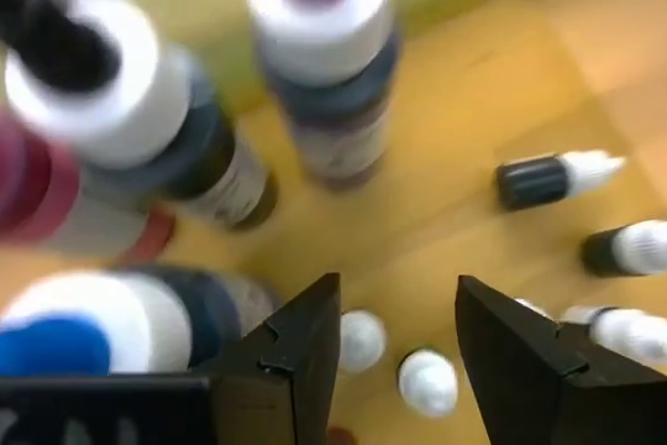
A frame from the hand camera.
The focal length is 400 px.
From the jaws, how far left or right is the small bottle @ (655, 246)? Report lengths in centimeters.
Right 8.0 centimeters
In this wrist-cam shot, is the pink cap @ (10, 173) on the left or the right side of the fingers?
Left
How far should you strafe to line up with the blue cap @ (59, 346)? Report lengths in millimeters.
Left 56 millimeters
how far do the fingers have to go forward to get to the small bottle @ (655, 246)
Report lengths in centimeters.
1.8 centimeters
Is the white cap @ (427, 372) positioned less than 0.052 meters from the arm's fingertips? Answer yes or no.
Yes
